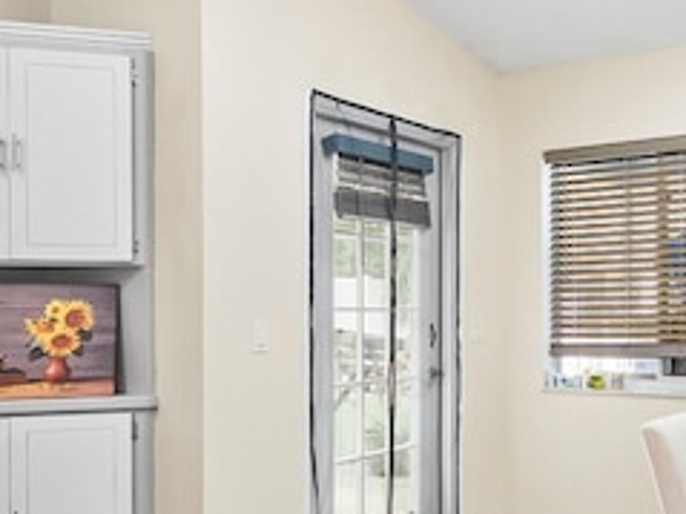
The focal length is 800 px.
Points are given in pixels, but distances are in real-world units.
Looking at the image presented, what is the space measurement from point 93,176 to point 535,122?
2249mm

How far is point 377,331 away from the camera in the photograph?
153 inches

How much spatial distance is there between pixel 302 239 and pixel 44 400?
42.2 inches

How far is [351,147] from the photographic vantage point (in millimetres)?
3726

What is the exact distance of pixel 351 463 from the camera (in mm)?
3714

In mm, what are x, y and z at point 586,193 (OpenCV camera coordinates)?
(1316, -346, 4184)

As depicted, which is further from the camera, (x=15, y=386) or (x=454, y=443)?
(x=454, y=443)

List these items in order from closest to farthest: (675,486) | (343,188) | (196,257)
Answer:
(675,486) → (196,257) → (343,188)

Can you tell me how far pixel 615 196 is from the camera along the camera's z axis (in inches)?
160

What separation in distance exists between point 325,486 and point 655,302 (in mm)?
1841

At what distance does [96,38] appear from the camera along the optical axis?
10.9 ft

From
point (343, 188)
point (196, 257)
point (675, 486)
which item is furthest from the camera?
point (343, 188)

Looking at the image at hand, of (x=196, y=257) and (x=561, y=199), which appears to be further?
(x=561, y=199)

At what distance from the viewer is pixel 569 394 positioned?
4093mm

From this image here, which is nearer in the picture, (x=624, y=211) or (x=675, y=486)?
(x=675, y=486)

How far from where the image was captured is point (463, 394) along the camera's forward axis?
13.6ft

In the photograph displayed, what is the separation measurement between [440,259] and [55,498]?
199cm

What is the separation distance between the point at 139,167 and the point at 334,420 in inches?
50.6

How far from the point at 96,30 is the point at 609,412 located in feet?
9.14

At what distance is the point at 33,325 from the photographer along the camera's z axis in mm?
3319

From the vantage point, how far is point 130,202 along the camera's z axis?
10.8ft

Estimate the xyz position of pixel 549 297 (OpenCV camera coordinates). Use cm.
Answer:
(114, 22, 430)

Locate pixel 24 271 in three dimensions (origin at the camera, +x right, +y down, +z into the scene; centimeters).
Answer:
(-112, 7, 348)
